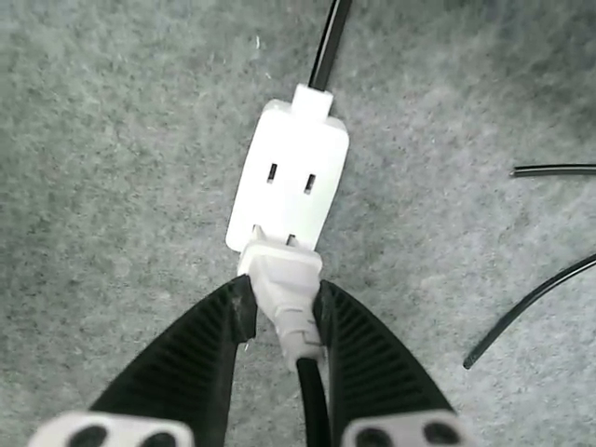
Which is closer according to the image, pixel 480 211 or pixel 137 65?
pixel 137 65

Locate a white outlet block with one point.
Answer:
[292,168]

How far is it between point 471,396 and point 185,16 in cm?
18.3

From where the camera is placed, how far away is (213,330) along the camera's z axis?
10.1 cm

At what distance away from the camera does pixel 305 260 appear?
0.418 feet

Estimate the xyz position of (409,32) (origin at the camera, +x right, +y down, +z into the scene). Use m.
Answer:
(0.029, -0.054, 0.118)

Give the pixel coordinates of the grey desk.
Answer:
(113, 140)

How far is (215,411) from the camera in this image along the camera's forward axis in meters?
0.084

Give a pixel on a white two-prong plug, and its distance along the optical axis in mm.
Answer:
(279, 275), 122 mm

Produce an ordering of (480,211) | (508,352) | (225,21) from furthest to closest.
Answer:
(508,352) → (480,211) → (225,21)

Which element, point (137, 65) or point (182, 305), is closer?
point (137, 65)

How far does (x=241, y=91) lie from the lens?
125 millimetres

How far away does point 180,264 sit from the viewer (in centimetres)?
15.2

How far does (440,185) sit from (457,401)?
0.345 feet

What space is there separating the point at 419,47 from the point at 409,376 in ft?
0.292

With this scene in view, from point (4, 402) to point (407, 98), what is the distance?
8.14 inches

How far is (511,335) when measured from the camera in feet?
0.557

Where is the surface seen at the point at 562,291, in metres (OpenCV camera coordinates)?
(0.097, 0.025, 0.160)

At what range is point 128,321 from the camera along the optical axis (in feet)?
0.533

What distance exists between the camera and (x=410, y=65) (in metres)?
0.122
